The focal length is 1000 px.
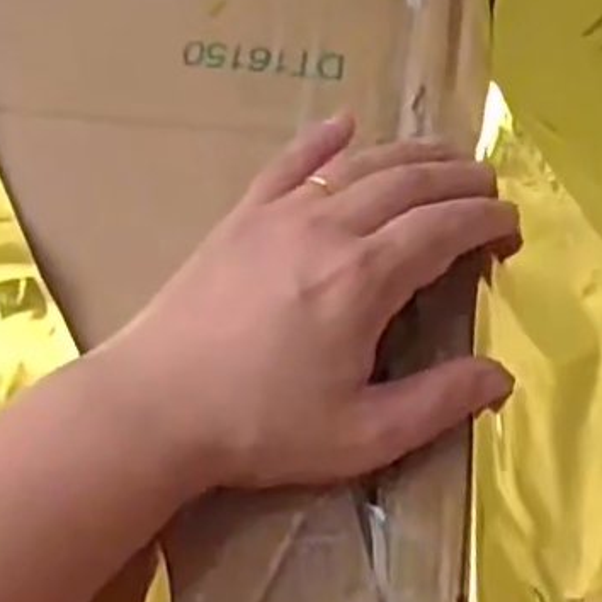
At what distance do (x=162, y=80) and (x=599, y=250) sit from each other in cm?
18.2

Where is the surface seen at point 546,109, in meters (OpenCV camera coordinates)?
(0.093, -0.073, 0.375)

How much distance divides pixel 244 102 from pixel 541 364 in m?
0.156

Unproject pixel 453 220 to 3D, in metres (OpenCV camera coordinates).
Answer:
(0.048, -0.025, 0.314)

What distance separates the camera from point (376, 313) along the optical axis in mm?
300

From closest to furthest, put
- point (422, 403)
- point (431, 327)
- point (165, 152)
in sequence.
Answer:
point (422, 403) < point (431, 327) < point (165, 152)

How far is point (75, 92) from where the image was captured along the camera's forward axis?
1.319ft

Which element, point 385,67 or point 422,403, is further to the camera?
point 385,67

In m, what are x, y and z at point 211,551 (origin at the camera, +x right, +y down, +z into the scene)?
(-0.028, 0.079, 0.321)

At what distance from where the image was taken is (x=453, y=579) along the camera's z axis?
0.310 meters

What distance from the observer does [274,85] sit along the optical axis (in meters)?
0.398

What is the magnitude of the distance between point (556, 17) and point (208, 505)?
0.765 feet

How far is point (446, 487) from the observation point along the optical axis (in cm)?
32.3

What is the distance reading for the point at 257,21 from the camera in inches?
16.28

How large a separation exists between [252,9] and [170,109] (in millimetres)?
59

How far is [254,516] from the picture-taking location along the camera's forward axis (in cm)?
32.5

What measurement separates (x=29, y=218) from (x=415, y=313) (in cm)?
14.5

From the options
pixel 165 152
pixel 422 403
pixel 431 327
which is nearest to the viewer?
pixel 422 403

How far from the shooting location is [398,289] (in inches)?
11.90

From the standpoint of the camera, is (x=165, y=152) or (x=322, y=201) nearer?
(x=322, y=201)

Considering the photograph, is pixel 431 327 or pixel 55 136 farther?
pixel 55 136

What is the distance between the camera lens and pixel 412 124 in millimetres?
384
